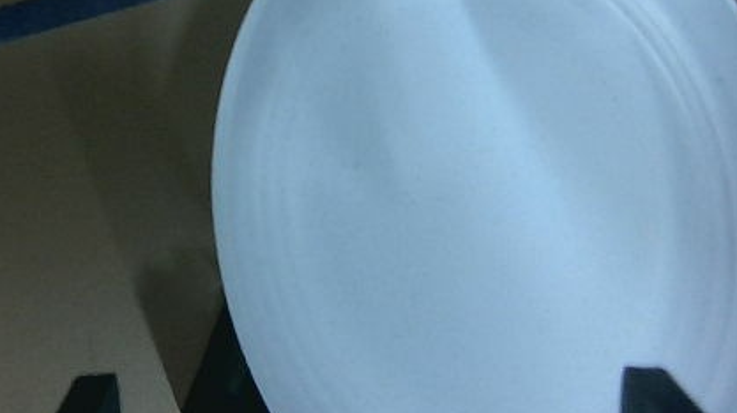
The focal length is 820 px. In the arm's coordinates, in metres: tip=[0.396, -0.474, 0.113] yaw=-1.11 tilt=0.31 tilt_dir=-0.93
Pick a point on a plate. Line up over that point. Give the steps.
Plate: at (509, 165)
Where the gripper would land: (289, 311)
Error right in the image ~ 0.078 m
Error up in the image ~ 0.031 m
Image right, in the arm's axes = (cos(yaw), sin(yaw)) = (cos(-1.11), sin(-1.11)) = (0.445, -0.896)
Image up, in the arm's axes = (-sin(yaw), cos(yaw)) = (0.896, 0.445)
Move = error right * image right + error up * image up = 0.078 * (0.445, -0.896) + 0.031 * (0.896, 0.445) = (0.062, -0.056) m
Goal = tip + move = (0.396, -0.474) + (0.062, -0.056) = (0.458, -0.530) m
Length of the move = sqrt(0.062**2 + (-0.056)**2) = 0.084 m
Lined up before moving (within 0.02 m)? 0.084 >= 0.02, so no
